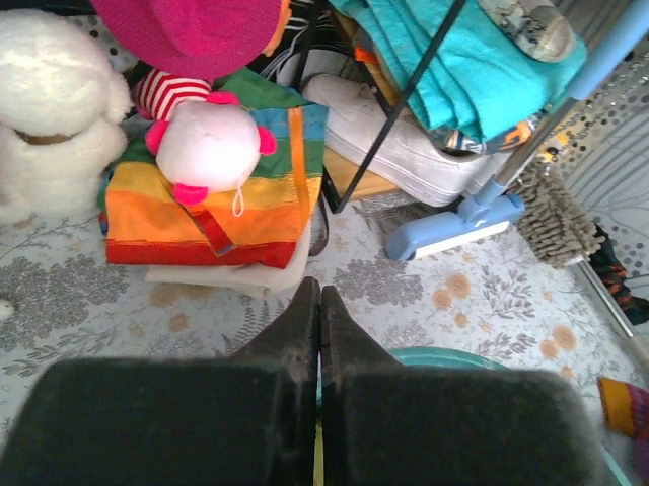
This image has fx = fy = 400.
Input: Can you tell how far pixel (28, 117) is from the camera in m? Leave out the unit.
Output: 0.353
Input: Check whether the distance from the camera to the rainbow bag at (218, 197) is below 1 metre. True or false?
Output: true
